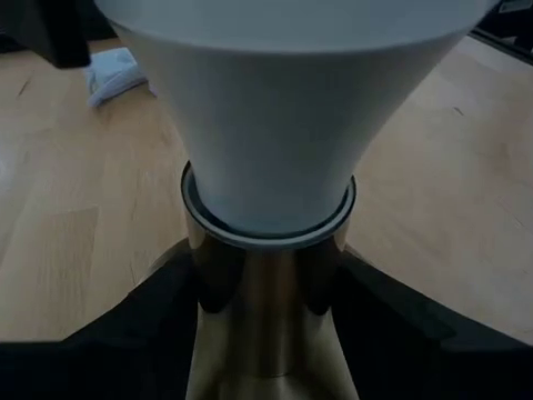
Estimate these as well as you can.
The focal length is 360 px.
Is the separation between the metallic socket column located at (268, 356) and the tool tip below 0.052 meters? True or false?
true
